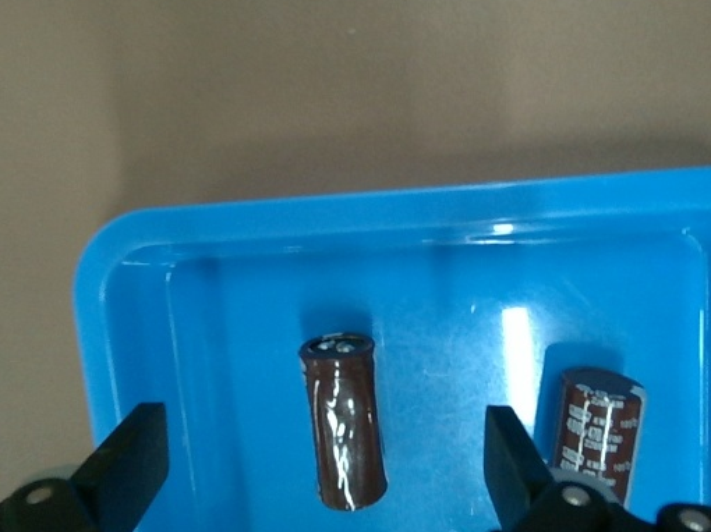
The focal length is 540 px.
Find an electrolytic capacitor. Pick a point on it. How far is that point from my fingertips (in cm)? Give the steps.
Where the fingertips would meet: at (326, 434), depth ~ 16.4 cm
Electrolytic capacitor: at (345, 419), depth ~ 20.2 cm
Ahead = object depth - fingertip depth = 20.2 - 16.4 = 3.8 cm
Right of the fingertips ~ 0.5 cm
Down from the fingertips ~ 0.9 cm
Distance = sqrt(ahead**2 + right**2 + down**2) = sqrt(3.8**2 + 0.5**2 + 0.9**2) = 3.9 cm
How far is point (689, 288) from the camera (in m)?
0.203
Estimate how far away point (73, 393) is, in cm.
24.8
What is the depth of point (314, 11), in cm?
21.0
